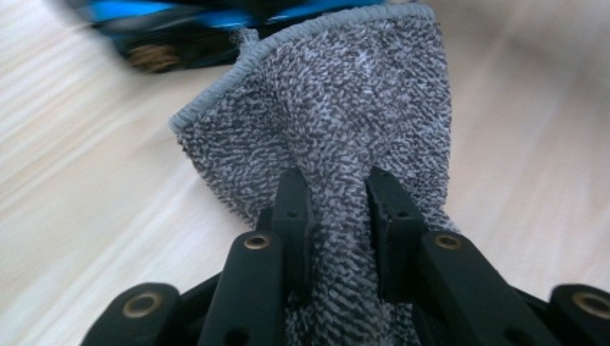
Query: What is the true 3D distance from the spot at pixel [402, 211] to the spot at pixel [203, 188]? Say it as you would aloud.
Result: four inches
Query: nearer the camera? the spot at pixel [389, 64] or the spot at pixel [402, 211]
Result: the spot at pixel [402, 211]
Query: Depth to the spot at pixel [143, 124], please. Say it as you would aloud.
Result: five inches
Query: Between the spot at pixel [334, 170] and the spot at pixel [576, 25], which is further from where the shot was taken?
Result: the spot at pixel [576, 25]
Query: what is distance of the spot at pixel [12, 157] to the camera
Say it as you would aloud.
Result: five inches
